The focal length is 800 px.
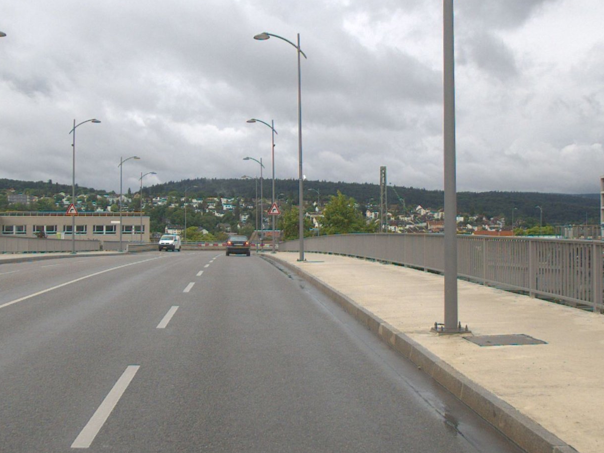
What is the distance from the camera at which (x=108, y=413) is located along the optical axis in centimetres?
651

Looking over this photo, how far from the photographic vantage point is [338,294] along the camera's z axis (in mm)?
16113

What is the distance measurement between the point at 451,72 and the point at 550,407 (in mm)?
4612

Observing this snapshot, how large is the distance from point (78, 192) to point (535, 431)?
165 feet

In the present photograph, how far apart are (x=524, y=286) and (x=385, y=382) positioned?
702 cm

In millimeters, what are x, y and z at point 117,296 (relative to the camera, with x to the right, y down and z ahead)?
(-3698, 1345, 15998)

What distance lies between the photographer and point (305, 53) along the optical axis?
31709 mm

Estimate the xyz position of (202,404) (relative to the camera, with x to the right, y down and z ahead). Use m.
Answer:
(-0.89, 1.52, 7.17)

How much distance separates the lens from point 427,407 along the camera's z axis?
7.26 m

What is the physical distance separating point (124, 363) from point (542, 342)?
4857 millimetres

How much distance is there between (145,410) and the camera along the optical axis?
22.4 ft

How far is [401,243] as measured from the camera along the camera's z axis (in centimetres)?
2483

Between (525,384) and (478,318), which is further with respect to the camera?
(478,318)

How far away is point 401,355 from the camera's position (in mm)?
9770

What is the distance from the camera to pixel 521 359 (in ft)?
28.2

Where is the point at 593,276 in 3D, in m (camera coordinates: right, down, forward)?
(4.14, 0.68, 11.74)

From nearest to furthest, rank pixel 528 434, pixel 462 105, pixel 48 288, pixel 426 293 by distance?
pixel 528 434, pixel 462 105, pixel 426 293, pixel 48 288

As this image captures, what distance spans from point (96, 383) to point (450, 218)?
4.62m

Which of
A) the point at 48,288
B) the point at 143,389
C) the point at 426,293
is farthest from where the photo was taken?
the point at 48,288

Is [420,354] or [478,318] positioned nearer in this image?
[420,354]

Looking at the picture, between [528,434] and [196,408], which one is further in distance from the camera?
[196,408]

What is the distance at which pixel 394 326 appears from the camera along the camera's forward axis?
36.7 ft

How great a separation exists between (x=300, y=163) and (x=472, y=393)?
24762 mm
